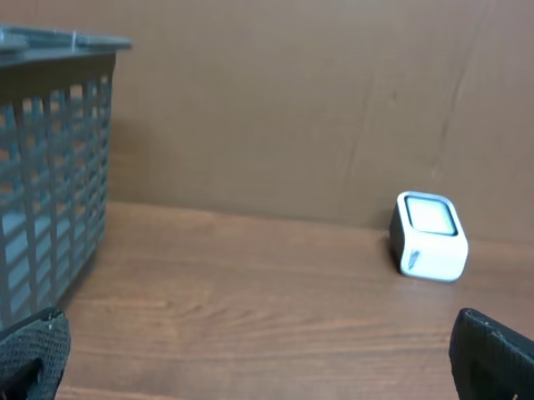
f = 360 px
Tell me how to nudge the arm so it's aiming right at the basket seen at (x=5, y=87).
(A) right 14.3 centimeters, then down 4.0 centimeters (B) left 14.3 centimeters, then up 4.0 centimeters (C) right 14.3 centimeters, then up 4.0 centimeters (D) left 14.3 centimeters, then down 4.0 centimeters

B

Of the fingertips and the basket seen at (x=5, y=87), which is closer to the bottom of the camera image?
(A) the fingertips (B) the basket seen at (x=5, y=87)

A

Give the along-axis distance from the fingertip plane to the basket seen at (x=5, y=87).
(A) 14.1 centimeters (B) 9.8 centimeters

A

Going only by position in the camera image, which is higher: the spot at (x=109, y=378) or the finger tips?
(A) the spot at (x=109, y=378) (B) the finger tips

B

